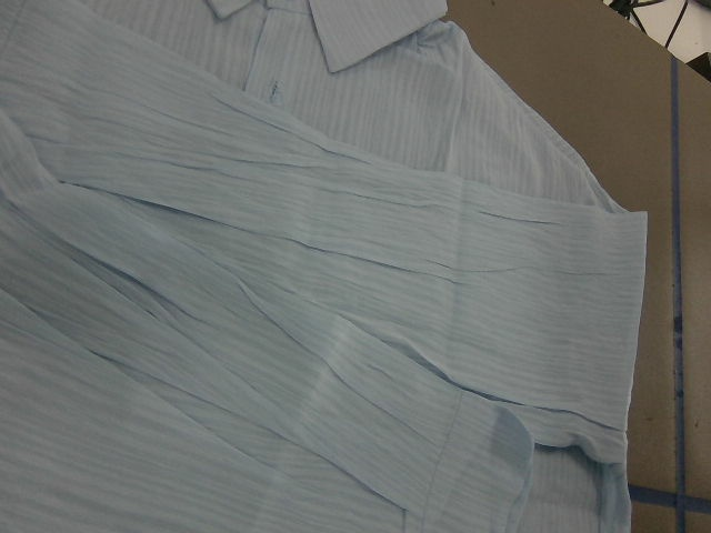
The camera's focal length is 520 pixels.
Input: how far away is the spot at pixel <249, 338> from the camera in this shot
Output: 242 millimetres.
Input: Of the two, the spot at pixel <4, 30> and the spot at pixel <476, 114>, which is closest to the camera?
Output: The spot at pixel <4, 30>.
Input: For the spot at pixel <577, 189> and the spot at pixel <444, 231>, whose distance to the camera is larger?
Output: The spot at pixel <577, 189>.
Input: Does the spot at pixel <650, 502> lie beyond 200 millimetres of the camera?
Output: Yes.
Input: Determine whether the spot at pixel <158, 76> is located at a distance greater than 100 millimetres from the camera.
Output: Yes.
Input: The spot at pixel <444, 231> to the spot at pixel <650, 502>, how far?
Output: 234 millimetres.
